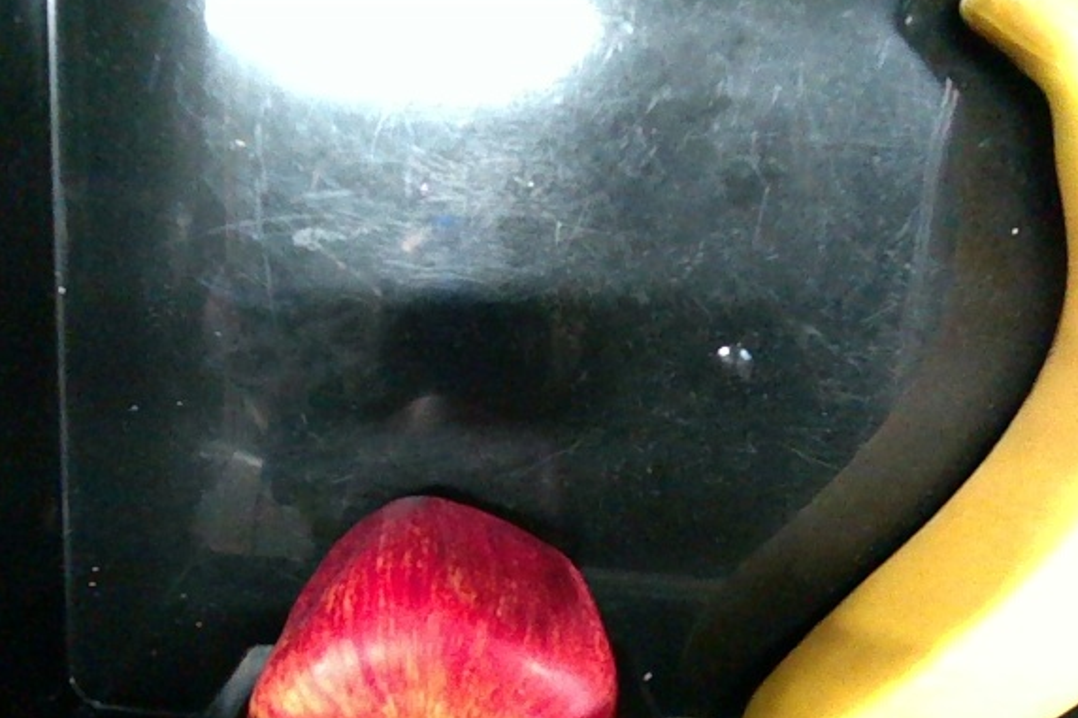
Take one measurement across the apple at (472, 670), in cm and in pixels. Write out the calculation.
Physical size ≈ 5.9 cm
Endpoints: (262, 670), (615, 670)
Size in the image = 615 - 262 = 353 px
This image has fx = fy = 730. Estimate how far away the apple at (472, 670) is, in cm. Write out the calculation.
Depth = focal length · physical size / size in the image = 730 · 5.9 / 353 = 12.2 cm
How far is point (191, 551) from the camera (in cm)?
17.6
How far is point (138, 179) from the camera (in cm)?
15.2
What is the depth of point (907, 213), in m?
0.158
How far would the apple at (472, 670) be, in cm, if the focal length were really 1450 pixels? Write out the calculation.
Depth = focal length · physical size / size in the image = 1450 · 5.9 / 353 = 24.2 cm
